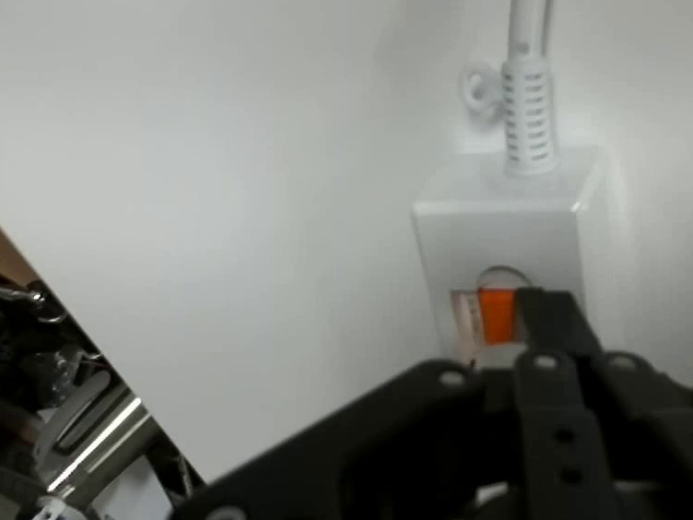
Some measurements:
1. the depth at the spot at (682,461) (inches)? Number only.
3.4
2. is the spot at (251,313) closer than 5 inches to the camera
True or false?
false
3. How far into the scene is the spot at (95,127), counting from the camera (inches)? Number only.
11.0
